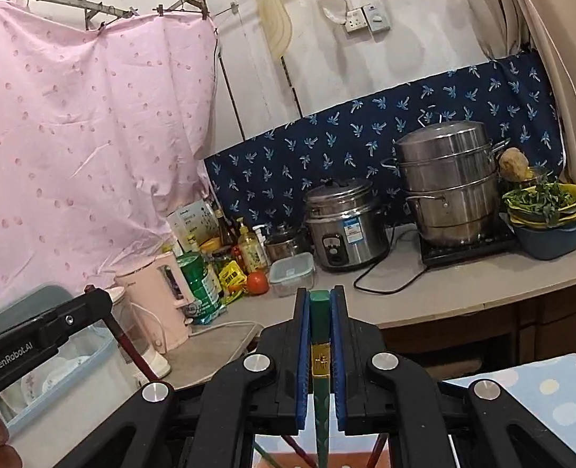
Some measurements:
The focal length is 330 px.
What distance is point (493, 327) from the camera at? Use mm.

Approximately 733 mm.

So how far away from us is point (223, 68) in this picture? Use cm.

Approximately 133.8 cm.

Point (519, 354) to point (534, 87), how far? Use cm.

Approximately 89.6 cm.

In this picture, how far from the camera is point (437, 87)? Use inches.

Approximately 38.9 in.

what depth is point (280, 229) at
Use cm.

Approximately 128.7 cm.

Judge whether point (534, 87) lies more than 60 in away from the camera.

No.

